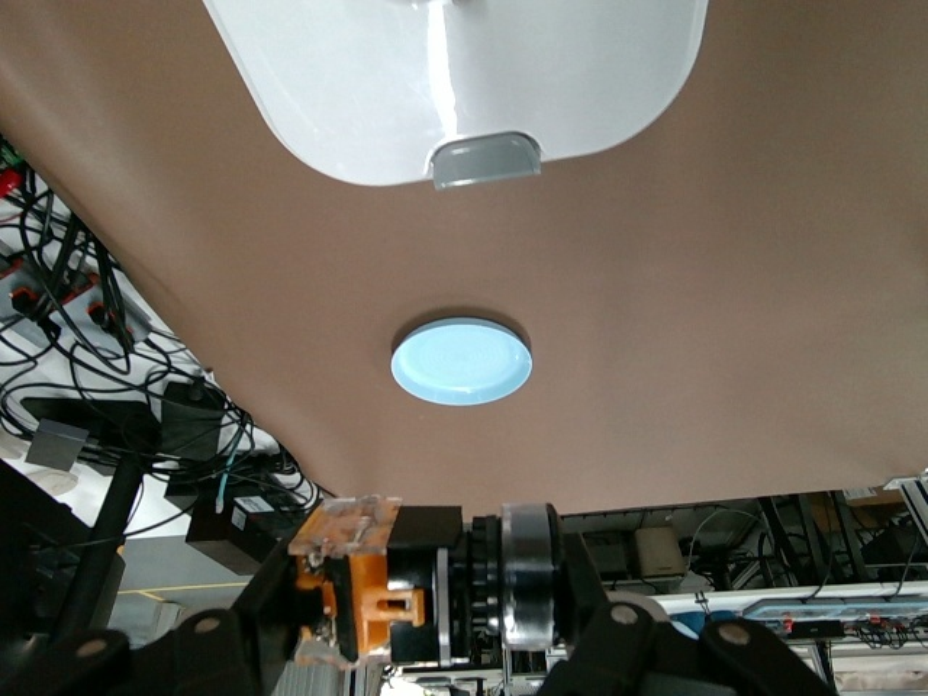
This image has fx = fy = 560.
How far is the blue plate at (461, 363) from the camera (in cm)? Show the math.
Physical size ≈ 18.5 cm
Opposite edges: (392, 361), (531, 361)
Size in pixels = 531 - 392 = 139 px
Distance = focal length * physical size / size in pixels = 560 * 18.5 / 139 = 74.5 cm
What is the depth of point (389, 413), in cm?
88.2
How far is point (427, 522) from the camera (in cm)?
13.6
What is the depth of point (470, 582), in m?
0.129
